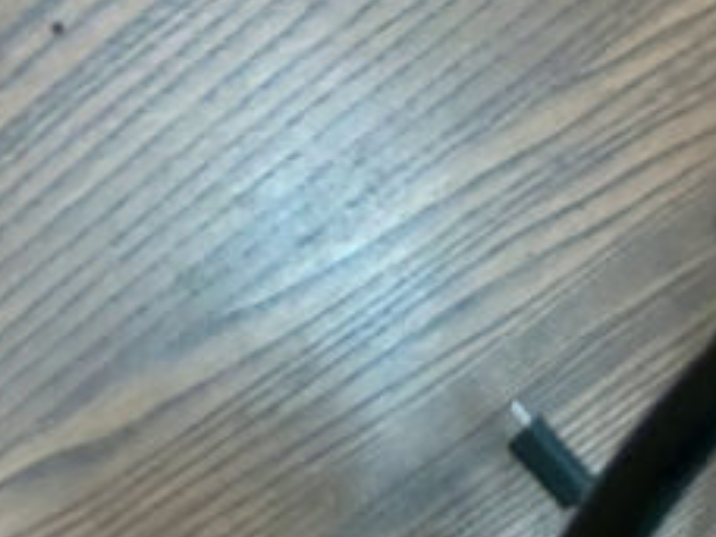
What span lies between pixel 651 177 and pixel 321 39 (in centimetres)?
11.4

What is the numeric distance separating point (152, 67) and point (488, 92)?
0.337ft

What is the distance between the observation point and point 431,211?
322 millimetres

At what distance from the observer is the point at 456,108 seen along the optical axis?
1.072 feet

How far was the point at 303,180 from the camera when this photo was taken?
32.1 centimetres

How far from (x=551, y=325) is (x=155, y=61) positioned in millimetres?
145

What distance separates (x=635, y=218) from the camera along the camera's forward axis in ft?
1.071

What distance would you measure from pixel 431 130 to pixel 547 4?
58 mm

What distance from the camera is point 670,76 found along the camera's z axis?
0.333m

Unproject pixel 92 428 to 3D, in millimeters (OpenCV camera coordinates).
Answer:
(-76, 47, 309)

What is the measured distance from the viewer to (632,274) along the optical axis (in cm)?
32.4

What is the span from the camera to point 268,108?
0.323 m

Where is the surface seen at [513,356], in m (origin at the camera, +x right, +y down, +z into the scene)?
(0.050, 0.028, 0.319)

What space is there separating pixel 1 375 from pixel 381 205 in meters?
0.121

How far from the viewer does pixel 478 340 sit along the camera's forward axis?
12.55 inches

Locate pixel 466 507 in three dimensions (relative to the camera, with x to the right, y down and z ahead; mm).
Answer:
(34, 74, 312)

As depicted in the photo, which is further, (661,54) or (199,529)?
(661,54)

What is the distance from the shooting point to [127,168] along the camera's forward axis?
319mm

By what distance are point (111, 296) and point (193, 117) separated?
2.32 inches
